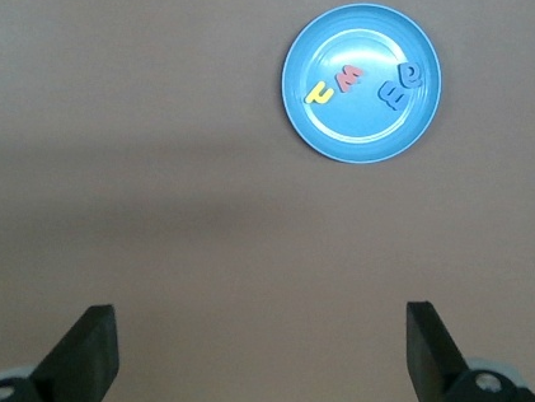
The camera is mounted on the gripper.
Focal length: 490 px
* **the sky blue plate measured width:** 7.7 in
